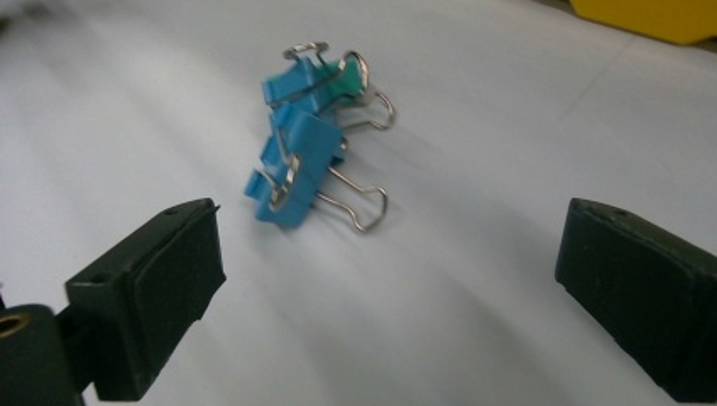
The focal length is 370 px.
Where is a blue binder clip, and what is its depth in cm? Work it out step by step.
Location: (301, 146)
Opposite edges: (260, 156), (388, 201)
Apparent span = √((388 - 260)² + (201 - 156)²) = 136 px
True span ≈ 5.6 cm
Distance = focal length · true span / apparent span = 370 · 5.6 / 136 = 15.2 cm
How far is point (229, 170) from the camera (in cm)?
16.7
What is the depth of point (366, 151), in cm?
16.3
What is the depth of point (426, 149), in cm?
16.0
